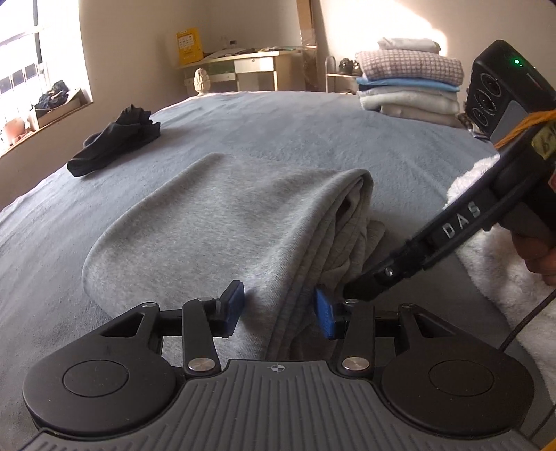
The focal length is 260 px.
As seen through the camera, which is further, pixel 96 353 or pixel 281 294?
pixel 281 294

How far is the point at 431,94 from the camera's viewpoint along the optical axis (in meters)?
0.537

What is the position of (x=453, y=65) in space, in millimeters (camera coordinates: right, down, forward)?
(430, -406, 441)

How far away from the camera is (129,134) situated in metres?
0.544

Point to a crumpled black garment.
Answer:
[115, 142]

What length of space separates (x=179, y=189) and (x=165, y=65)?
1.841 meters

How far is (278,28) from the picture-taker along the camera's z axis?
4.989 feet

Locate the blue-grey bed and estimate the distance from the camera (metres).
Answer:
[313, 132], 0.536 metres

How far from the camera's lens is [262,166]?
275 millimetres

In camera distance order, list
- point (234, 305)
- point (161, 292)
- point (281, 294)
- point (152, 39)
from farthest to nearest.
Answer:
point (152, 39)
point (161, 292)
point (281, 294)
point (234, 305)

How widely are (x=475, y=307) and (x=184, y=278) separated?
26.3 centimetres

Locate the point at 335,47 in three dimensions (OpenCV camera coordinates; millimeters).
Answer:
(390, -1297, 1498)

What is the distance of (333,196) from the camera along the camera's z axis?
0.642ft

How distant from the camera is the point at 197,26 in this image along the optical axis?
1558mm

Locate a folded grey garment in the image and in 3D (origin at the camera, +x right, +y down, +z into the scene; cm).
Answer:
(226, 215), at (-4.6, -1.1, 21.8)

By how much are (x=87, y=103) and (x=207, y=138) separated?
4.312ft

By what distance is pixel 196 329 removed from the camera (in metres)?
0.077

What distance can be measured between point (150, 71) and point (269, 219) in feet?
6.069

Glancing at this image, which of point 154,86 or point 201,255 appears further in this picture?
point 154,86

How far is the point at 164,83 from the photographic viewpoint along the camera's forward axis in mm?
1530
